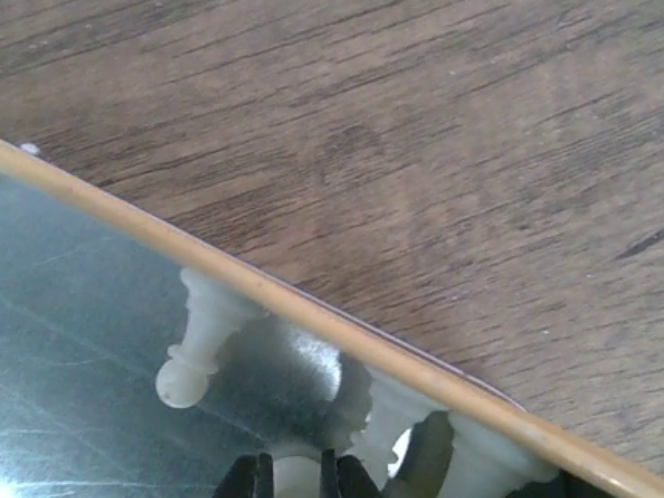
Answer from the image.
Range to pixel 582,13?
4.7 inches
Could you work out the distance between pixel 401,475 and pixel 582,13?
3.6 inches
Give the depth of pixel 401,475 relative to the camera.
3.9 inches
How far is pixel 11,301 to pixel 635,141?
4.7 inches
